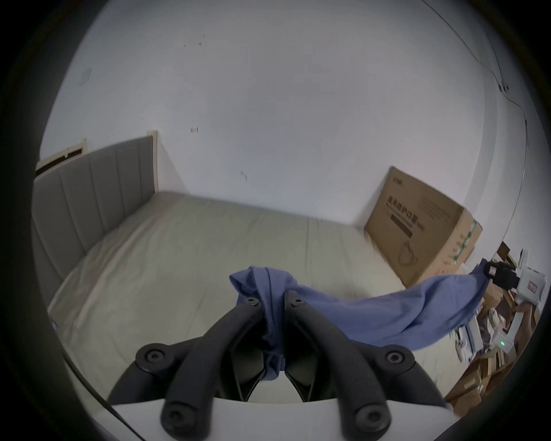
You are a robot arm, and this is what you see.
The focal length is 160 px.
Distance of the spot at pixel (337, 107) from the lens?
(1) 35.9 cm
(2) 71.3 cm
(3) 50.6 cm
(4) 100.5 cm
2

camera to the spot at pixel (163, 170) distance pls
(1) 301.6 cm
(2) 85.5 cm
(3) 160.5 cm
2

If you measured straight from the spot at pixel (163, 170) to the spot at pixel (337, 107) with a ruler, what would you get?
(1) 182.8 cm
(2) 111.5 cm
2

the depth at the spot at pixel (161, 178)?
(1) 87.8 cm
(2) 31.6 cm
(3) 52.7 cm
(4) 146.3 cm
1

